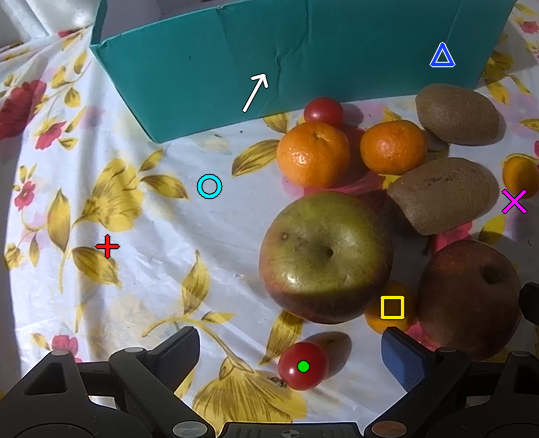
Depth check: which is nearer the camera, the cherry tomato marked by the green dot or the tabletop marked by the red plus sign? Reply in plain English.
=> The cherry tomato, I think.
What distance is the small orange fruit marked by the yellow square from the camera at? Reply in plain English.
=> Somewhere near 169 mm.
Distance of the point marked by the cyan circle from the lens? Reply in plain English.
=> 236 mm or so.
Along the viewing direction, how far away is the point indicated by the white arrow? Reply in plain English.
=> Maybe 210 mm.
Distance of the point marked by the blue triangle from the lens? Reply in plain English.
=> 206 mm from the camera.
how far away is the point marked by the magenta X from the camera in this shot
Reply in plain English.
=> I'd estimate 208 mm.
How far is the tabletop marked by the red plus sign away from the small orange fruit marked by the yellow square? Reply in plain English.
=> 196 mm or so.
